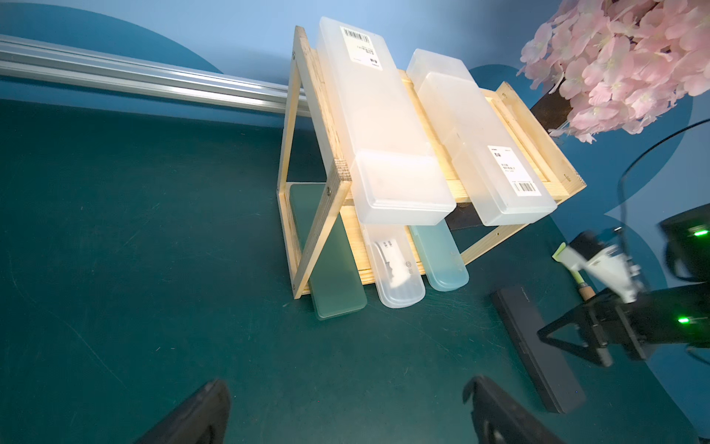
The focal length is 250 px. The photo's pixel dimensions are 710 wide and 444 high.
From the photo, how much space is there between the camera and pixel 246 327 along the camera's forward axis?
30.7cm

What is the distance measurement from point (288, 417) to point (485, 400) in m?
0.273

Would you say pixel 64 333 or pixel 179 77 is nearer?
pixel 64 333

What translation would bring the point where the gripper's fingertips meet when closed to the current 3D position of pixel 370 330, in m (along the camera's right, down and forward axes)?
(0.026, 0.080, 0.260)

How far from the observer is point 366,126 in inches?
6.85

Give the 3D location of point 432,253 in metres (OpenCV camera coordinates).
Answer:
(0.131, 0.032, 0.404)

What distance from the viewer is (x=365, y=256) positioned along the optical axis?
383 mm

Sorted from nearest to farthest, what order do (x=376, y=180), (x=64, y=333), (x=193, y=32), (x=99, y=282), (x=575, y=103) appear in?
(x=376, y=180), (x=64, y=333), (x=99, y=282), (x=575, y=103), (x=193, y=32)

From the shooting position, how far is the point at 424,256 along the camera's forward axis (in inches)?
15.82

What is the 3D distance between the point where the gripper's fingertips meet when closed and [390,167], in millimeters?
117

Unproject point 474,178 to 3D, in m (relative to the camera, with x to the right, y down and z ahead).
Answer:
(0.106, -0.044, 0.214)

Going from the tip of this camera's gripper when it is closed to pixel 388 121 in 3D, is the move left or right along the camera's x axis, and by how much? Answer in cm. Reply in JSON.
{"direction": "right", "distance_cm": 2.7}

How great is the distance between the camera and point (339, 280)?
32.1 centimetres

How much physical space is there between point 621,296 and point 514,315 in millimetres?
149

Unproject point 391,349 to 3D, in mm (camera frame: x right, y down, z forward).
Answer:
(56, 155, 354)

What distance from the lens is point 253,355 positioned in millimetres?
296

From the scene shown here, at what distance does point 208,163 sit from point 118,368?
27.1 cm

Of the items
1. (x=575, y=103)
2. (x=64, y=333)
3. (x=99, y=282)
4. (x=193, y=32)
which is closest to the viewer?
(x=64, y=333)

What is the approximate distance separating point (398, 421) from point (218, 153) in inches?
17.82

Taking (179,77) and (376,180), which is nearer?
(376,180)

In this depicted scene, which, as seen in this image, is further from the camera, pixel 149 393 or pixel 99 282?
pixel 99 282

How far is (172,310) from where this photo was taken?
0.952 ft

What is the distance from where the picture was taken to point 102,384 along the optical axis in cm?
24.5

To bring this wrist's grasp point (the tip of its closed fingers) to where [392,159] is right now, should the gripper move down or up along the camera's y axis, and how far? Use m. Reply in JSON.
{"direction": "up", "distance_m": 0.097}

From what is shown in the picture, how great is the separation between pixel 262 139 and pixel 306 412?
15.80 inches

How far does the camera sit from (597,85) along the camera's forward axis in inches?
11.48

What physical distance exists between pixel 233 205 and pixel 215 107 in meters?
0.179
